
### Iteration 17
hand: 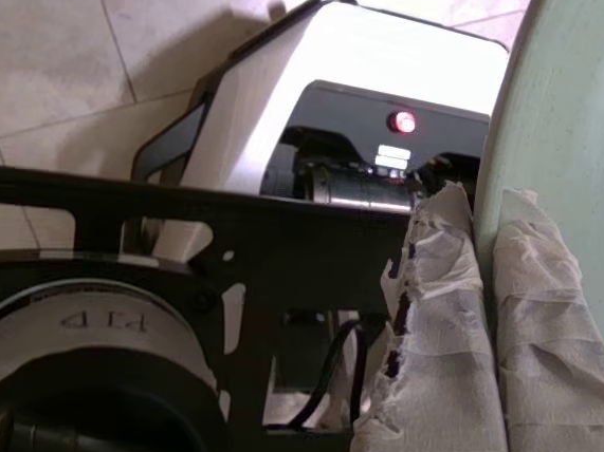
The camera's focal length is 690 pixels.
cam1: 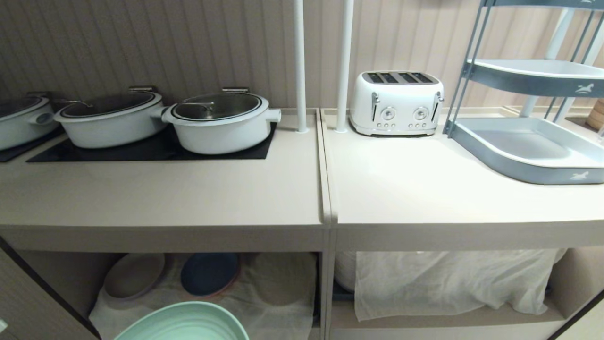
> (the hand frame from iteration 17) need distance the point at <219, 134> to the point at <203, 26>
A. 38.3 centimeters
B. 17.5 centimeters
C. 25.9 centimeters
C.

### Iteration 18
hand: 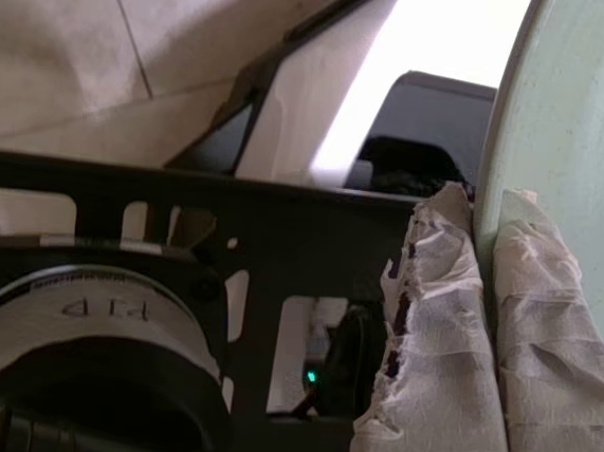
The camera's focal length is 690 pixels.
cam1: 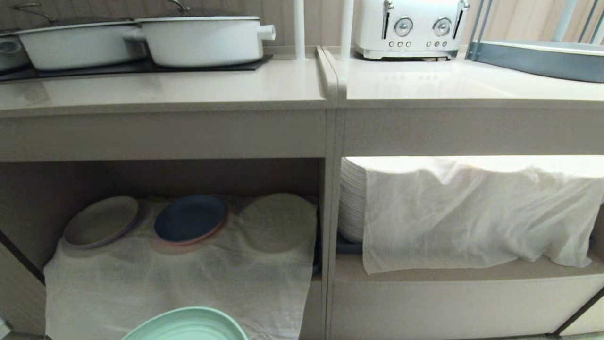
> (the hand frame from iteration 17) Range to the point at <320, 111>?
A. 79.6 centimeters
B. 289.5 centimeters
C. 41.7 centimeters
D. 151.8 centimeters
A.
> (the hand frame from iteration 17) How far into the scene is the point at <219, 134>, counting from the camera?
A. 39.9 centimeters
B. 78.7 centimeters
B.
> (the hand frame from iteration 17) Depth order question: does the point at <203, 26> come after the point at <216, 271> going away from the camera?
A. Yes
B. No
A.
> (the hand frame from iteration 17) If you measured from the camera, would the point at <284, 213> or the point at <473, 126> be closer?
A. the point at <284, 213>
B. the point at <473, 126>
A.
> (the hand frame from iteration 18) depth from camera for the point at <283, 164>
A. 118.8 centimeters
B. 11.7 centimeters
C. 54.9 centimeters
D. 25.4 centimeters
C.
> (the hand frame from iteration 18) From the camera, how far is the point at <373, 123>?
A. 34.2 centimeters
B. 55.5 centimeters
B.
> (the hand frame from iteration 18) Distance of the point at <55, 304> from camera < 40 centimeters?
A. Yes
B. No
A.
